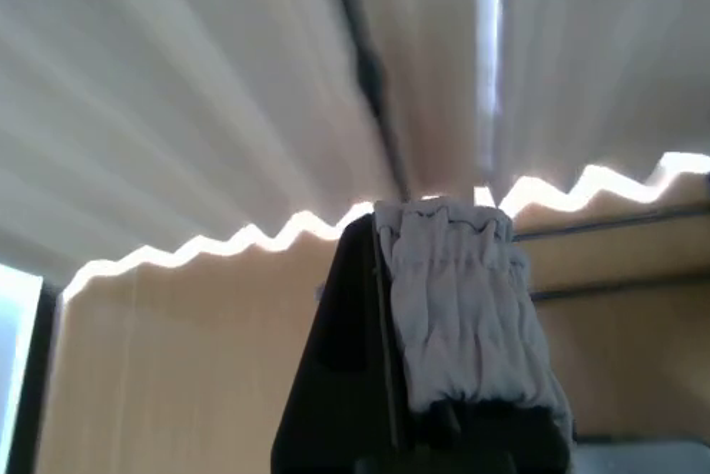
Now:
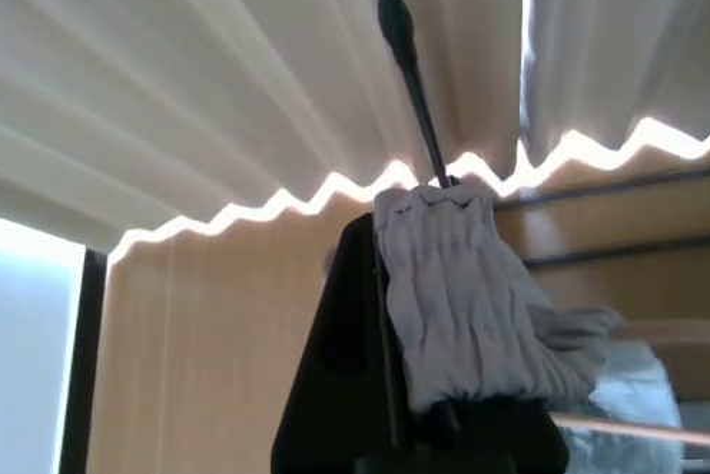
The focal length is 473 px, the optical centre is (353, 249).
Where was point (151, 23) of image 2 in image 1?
[123, 63]
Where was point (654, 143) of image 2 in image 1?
[610, 189]
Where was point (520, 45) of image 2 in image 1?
[485, 100]
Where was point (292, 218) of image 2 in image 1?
[258, 254]
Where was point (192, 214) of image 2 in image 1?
[157, 244]
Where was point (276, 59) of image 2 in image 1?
[249, 102]
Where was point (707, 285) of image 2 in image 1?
[658, 325]
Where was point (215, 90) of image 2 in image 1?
[186, 129]
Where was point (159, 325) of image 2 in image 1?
[116, 362]
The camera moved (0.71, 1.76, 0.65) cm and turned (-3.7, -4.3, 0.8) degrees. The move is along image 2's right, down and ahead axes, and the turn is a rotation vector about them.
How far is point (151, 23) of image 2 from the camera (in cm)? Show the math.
Same point in image 1: (123, 63)
Lens distortion: small
With the camera's turn undone = (123, 63) rotated by (3.7, 4.3, -0.8) degrees = (157, 37)
Shift in y = 37 − 23 = 14 px
Pixels from centre = 37 − 249 = -212 px
Depth = (focal length × move down − pixels from centre × move ahead) / shift = (473 × 1.76 − (-212) × 0.65) / 14 = (832.48 − (-137.8)) / 14 = 970.28 / 14 = 69.3 cm
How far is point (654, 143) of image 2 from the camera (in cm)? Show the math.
Same point in image 1: (610, 189)
Lens distortion: small
With the camera's turn undone = (610, 189) rotated by (3.7, 4.3, -0.8) degrees = (660, 150)
Shift in y = 150 − 143 = 7 px, too small to triangulate
Estimated depth ≈ 113.4 cm
